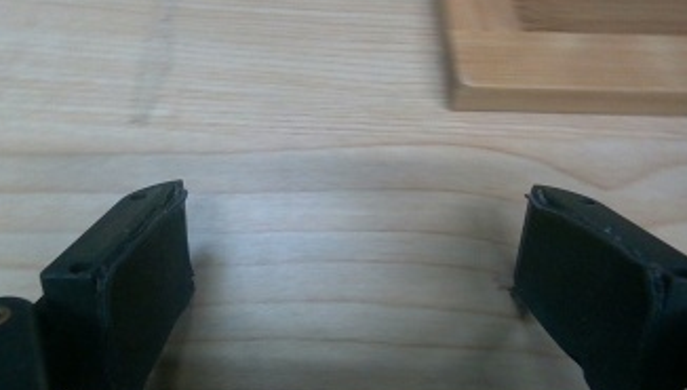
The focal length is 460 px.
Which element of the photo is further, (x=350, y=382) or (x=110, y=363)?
(x=350, y=382)

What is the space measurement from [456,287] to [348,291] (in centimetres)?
2.4

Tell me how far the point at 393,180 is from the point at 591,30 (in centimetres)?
7.8

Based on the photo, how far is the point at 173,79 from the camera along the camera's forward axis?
0.129 metres

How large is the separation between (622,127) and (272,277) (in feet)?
0.336

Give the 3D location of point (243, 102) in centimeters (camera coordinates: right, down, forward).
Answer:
(-2.8, -2.6, 12.6)

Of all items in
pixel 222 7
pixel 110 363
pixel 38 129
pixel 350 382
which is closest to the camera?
pixel 110 363

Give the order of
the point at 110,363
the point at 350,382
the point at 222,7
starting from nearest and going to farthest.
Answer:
the point at 110,363 < the point at 350,382 < the point at 222,7

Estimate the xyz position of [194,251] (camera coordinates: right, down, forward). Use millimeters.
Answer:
(-35, 13, 104)

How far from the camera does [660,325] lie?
66 mm

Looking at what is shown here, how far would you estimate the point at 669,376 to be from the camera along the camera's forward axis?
68mm

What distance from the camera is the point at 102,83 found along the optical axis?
0.415 ft

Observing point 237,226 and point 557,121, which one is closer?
point 237,226

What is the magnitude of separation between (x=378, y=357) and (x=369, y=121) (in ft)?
0.202

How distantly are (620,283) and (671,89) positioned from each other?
0.081 metres

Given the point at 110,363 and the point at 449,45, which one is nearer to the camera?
the point at 110,363

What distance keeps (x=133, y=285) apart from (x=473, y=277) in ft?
0.240

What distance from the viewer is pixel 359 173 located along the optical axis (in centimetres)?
11.7

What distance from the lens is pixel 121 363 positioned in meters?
0.062

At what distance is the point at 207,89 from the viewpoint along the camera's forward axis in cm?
12.8

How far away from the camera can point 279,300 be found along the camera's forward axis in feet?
0.329

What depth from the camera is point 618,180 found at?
121mm

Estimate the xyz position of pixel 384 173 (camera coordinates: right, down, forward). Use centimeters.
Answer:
(1.0, -0.5, 11.8)
